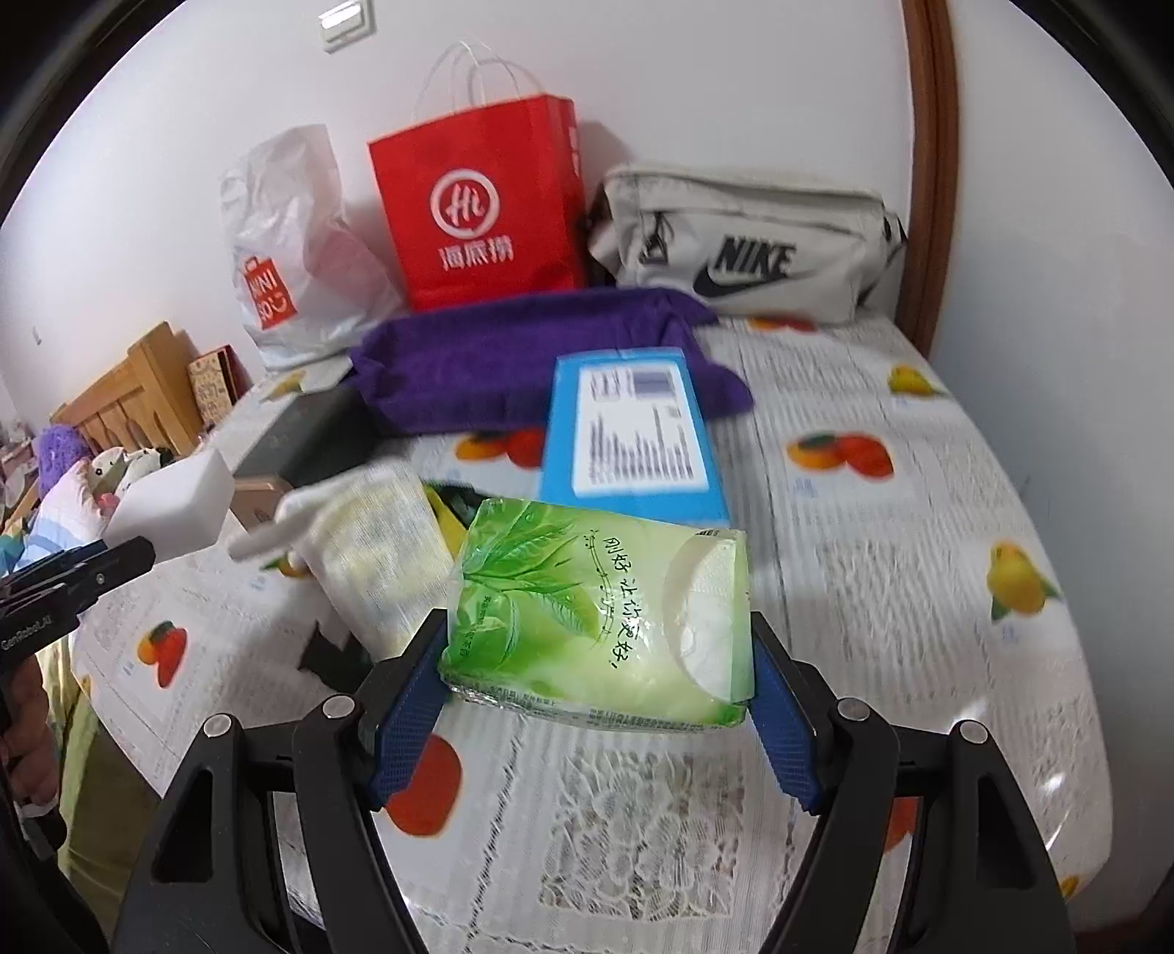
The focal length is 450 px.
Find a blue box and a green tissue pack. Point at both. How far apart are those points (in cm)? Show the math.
Blue box: pixel (629, 448), depth ≈ 22.9 cm
Green tissue pack: pixel (585, 617), depth ≈ 10.3 cm
Difference across the image ≈ 5.7 cm
Depth difference = 22.9 - 10.3 = 12.6 cm
Straight-line distance = sqrt(difference across the image^2 + depth difference^2) = sqrt(5.7^2 + 12.6^2) = 13.8 cm
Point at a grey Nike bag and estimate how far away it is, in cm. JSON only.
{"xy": [752, 243], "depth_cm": 40.7}
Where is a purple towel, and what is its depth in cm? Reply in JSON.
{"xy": [478, 365], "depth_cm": 43.0}
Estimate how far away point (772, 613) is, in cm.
21.6
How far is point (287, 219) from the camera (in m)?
0.366
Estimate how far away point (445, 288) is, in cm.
50.7
